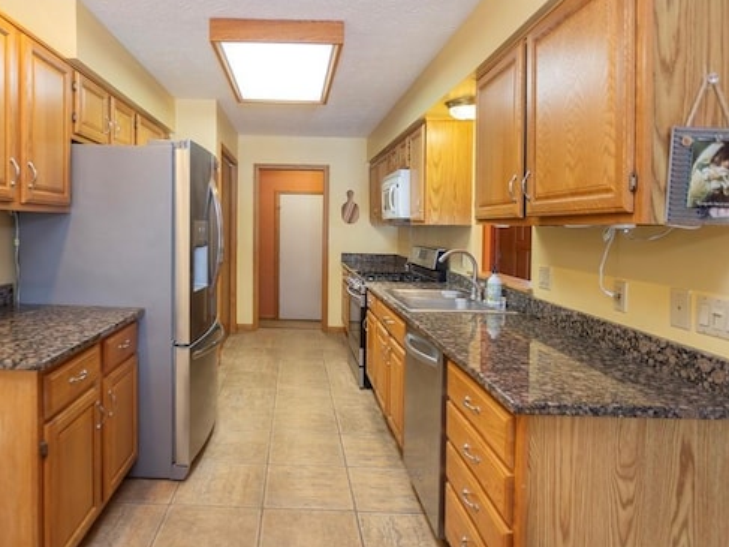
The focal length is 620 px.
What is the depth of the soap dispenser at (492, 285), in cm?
327.3
